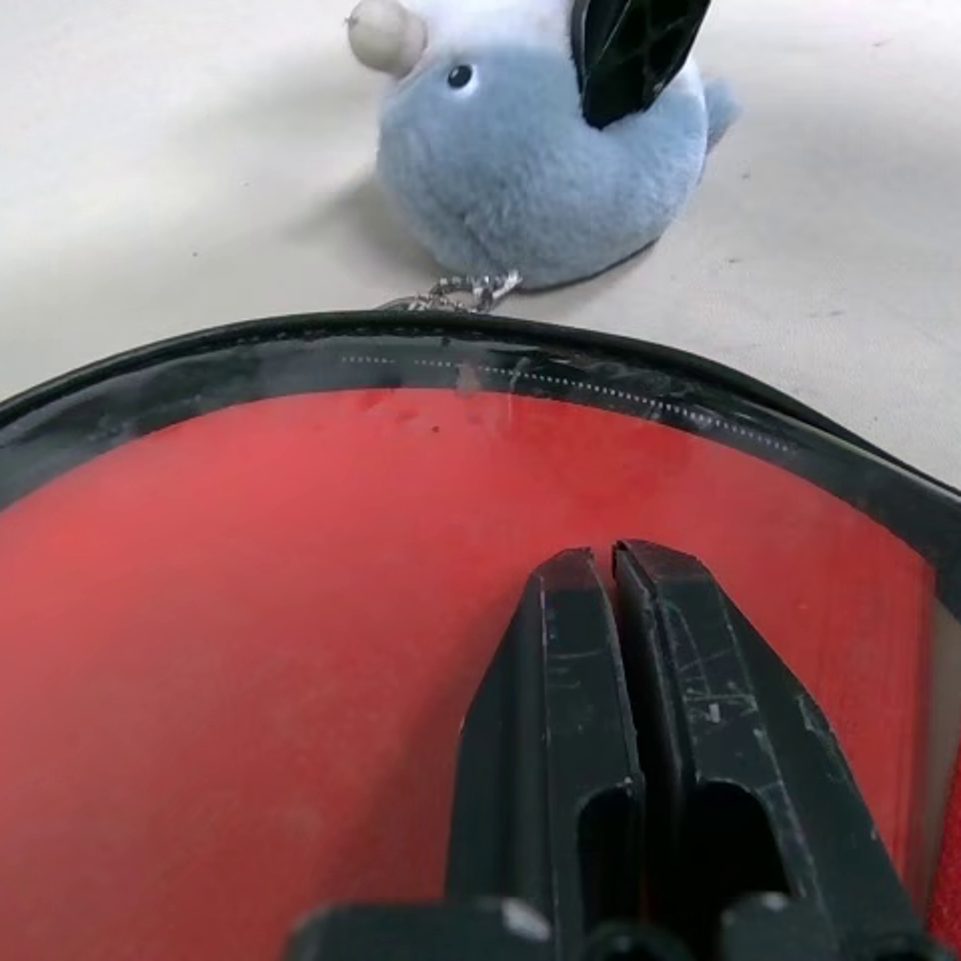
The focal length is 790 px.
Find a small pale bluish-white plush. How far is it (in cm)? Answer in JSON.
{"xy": [497, 171], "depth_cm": 16.9}
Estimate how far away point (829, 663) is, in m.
0.099
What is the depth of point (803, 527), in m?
0.112
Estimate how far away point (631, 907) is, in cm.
6.3
